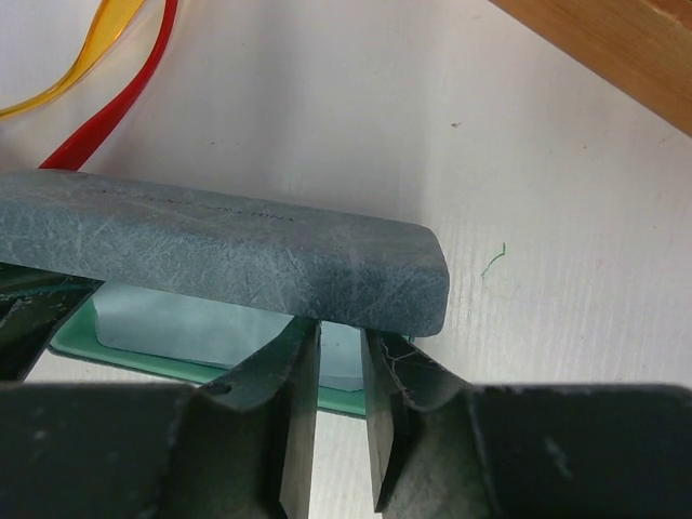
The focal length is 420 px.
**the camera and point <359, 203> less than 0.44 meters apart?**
yes

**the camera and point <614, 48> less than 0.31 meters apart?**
yes

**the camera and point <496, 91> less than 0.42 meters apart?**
yes

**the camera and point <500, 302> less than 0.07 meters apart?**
no

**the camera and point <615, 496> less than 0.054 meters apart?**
yes

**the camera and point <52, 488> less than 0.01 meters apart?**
no

